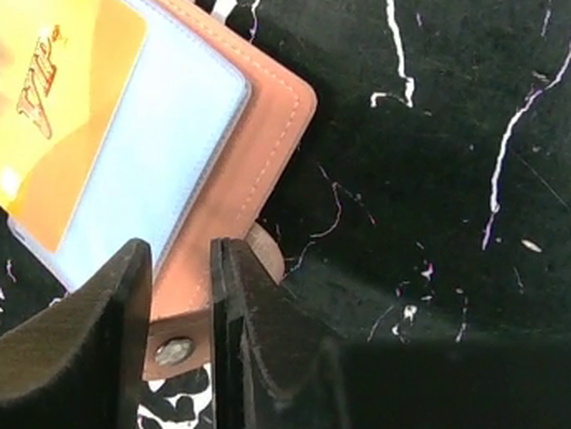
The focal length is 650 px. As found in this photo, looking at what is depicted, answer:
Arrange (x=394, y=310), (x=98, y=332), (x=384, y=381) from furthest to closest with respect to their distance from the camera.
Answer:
(x=394, y=310)
(x=98, y=332)
(x=384, y=381)

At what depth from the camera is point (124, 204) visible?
180 millimetres

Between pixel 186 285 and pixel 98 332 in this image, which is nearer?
pixel 98 332

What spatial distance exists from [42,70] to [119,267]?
0.083 m

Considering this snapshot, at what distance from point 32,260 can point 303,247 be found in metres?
0.109

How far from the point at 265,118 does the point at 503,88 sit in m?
0.055

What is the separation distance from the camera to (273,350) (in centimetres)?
8.2

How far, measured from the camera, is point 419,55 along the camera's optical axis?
0.494 feet

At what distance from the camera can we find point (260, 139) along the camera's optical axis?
16.4 centimetres

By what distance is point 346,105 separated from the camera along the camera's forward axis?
0.162m

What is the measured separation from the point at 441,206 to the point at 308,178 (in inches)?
1.35

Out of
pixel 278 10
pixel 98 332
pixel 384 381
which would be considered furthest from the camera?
pixel 278 10

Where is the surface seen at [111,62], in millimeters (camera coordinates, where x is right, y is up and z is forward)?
(-46, 40, 166)

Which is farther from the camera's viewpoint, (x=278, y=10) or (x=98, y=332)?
(x=278, y=10)

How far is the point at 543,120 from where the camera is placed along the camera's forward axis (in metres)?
0.147

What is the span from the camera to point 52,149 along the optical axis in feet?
0.609

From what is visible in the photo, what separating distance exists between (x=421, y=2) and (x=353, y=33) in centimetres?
1.7

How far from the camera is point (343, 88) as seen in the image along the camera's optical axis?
0.161m

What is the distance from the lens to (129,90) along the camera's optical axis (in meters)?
0.167

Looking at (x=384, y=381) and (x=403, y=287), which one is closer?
(x=384, y=381)

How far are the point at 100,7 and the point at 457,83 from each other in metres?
0.090

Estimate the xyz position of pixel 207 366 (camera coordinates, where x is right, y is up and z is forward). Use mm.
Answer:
(-26, -50, 215)

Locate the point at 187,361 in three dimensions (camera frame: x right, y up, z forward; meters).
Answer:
(-0.026, -0.039, 0.176)
